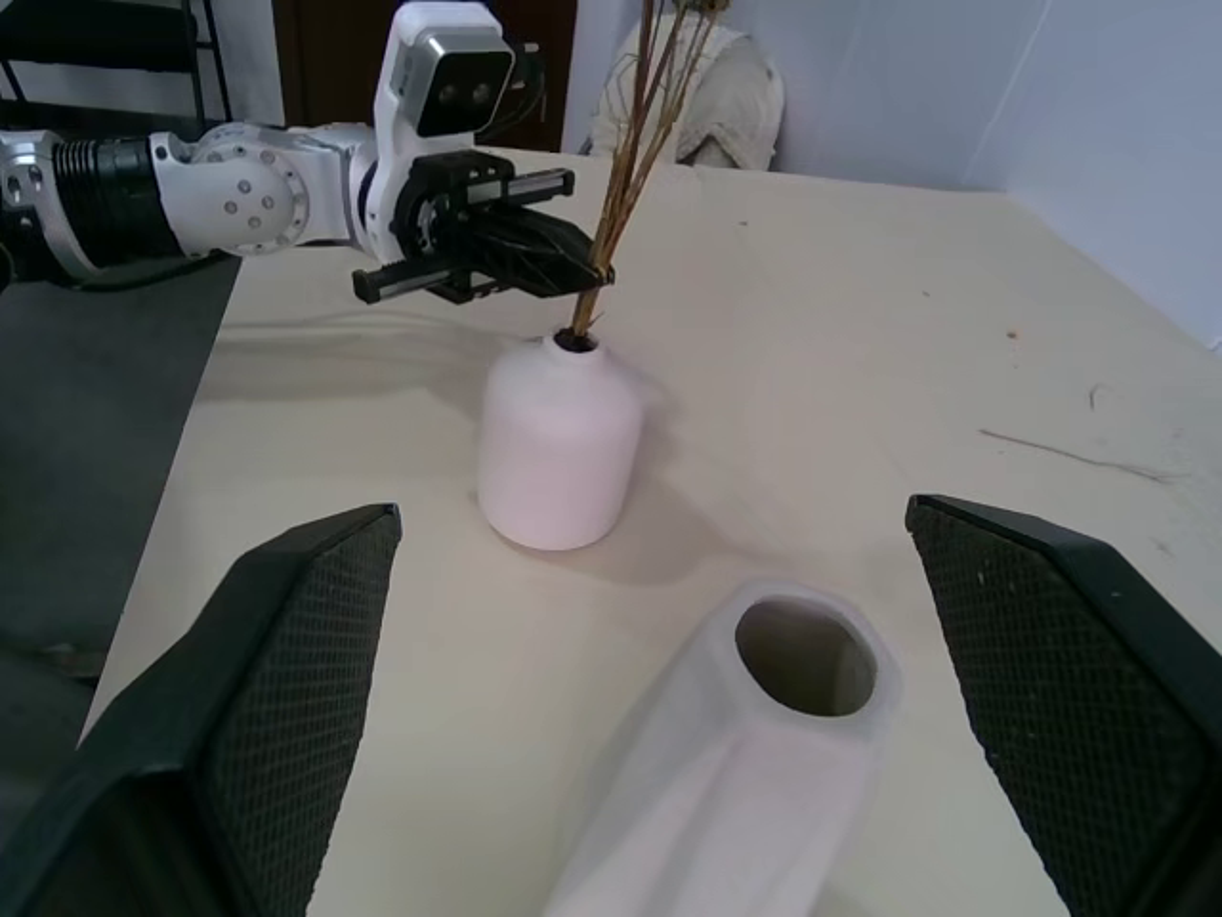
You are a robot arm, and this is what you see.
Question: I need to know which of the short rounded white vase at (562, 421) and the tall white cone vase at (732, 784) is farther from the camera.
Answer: short rounded white vase

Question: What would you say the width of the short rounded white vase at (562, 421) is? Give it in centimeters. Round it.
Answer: 7

